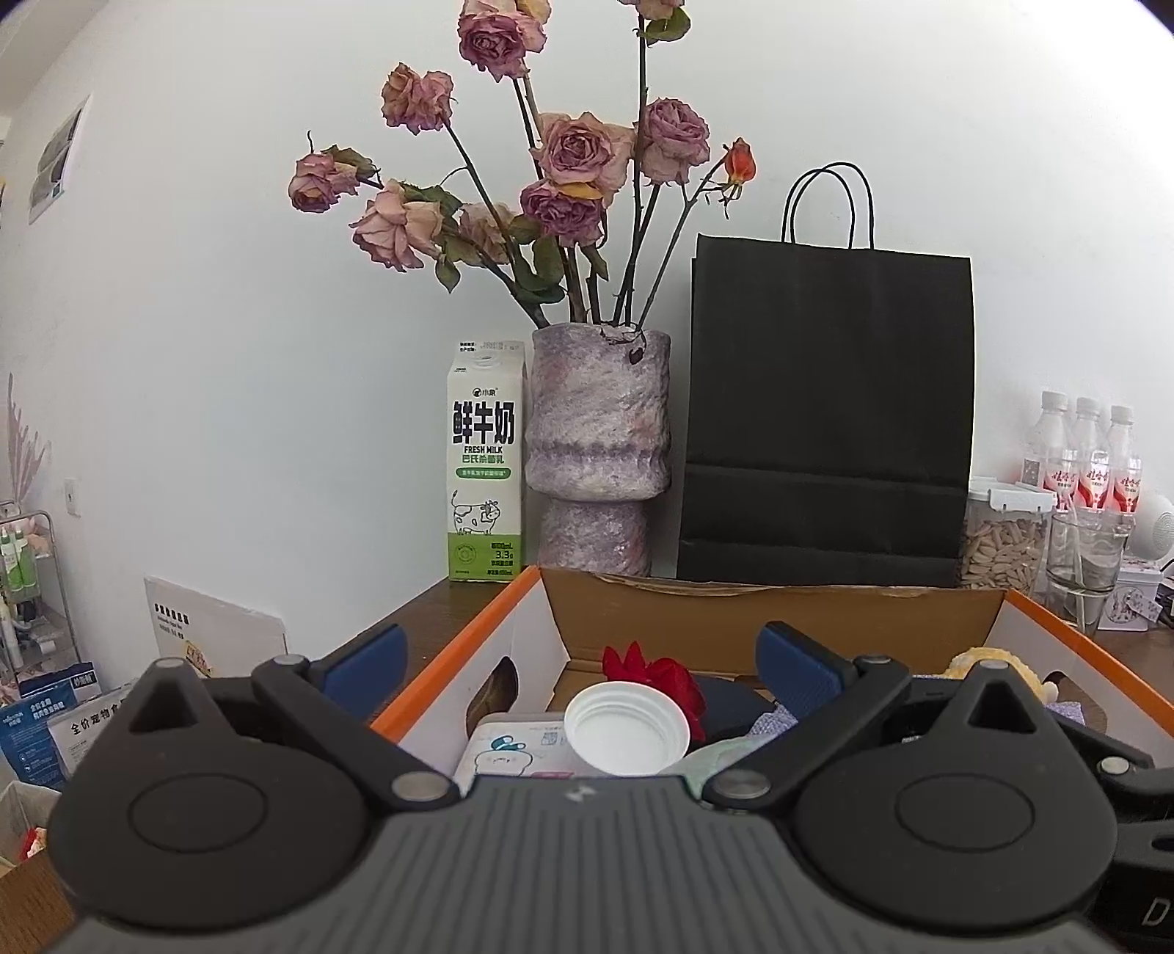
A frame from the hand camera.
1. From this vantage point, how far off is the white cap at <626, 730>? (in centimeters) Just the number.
16.4
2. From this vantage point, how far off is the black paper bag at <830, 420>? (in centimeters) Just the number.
41.5
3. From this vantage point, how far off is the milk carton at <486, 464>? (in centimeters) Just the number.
50.4
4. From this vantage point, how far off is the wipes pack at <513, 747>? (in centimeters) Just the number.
18.1
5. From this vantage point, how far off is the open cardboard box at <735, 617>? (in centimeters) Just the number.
32.3
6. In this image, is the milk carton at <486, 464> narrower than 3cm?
No
